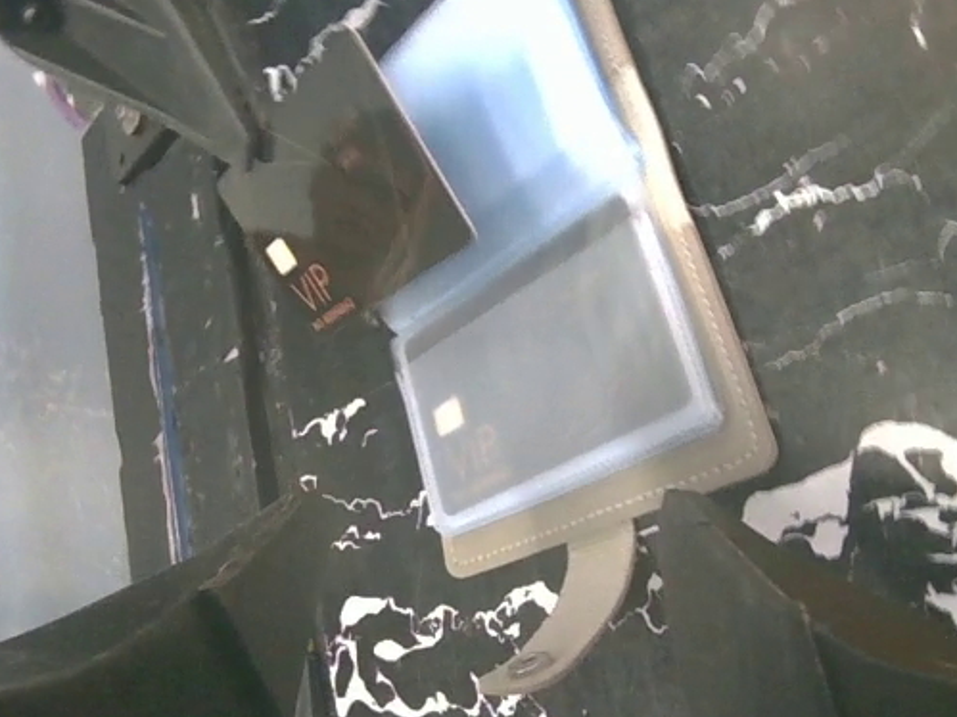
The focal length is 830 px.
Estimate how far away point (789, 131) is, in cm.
17.5
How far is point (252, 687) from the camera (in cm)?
11.2
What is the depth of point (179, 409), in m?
0.374
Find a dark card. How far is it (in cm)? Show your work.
Position in the image: (346, 209)
Opposite edges: (281, 101), (392, 291)
Size in the image = √((392 − 281)² + (291 − 101)²) = 220 px
Actual size ≈ 5.3 cm
Depth = focal length × actual size / size in the image = 830 × 5.3 / 220 = 20.0 cm
